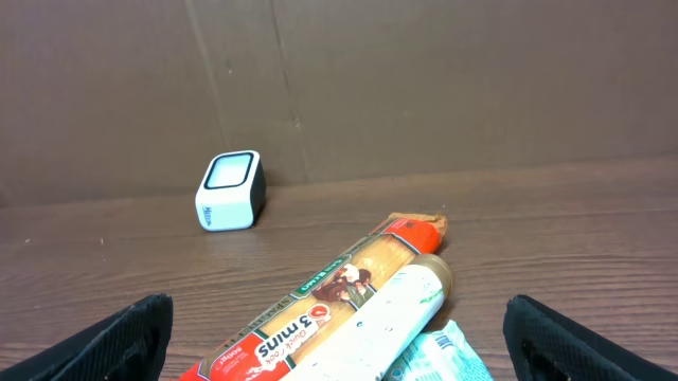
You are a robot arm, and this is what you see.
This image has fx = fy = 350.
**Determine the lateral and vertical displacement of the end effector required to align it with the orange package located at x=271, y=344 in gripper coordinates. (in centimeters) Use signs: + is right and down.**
-5.2, 15.4

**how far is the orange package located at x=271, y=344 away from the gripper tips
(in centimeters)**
20.4

